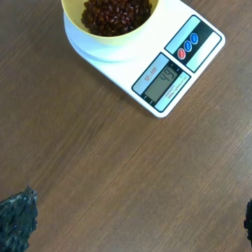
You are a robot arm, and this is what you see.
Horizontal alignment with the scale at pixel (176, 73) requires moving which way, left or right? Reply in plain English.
Relative to the gripper, the scale at pixel (176, 73) is on the right.

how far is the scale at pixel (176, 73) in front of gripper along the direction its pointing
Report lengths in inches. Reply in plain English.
In the pointing direction, the distance still to close between the jaws and the scale at pixel (176, 73) is 9.7in.

